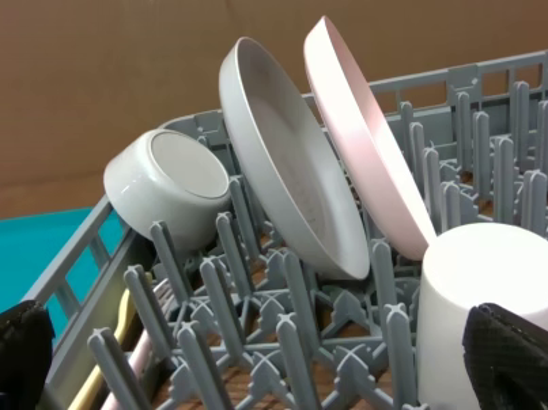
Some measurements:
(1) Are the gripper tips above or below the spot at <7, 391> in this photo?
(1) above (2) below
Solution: 1
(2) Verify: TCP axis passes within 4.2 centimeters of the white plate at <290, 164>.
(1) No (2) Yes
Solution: 1
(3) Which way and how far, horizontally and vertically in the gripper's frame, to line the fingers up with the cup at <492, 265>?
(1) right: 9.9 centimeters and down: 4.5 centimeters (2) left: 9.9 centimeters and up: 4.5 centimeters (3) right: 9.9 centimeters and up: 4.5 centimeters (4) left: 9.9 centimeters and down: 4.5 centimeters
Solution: 1
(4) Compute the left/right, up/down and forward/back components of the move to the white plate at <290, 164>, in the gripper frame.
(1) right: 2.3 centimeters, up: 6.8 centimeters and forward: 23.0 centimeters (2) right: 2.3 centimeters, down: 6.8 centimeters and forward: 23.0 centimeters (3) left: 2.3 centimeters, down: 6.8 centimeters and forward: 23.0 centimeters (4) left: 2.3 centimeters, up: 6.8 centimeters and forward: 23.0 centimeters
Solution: 2
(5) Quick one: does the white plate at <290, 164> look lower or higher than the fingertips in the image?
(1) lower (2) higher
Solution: 2
